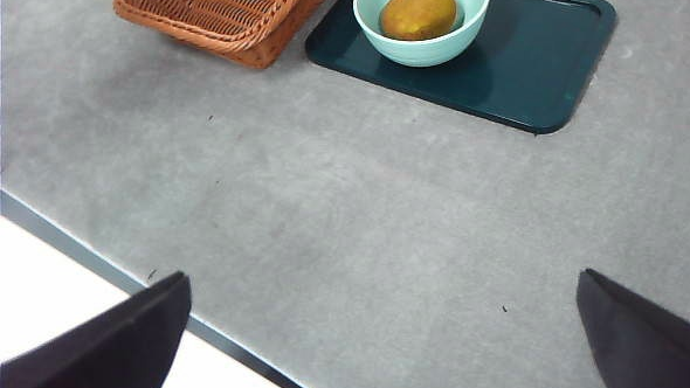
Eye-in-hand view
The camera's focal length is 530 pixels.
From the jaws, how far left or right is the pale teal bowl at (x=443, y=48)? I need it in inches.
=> right: 2.0in
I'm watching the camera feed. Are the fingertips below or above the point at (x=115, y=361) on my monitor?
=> above
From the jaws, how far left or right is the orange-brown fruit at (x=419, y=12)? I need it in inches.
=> right: 1.2in
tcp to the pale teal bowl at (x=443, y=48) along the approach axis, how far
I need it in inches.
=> approx. 13.6in
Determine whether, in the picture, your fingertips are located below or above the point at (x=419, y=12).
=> below
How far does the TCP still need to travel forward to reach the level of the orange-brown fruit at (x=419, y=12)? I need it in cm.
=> approx. 37.5cm
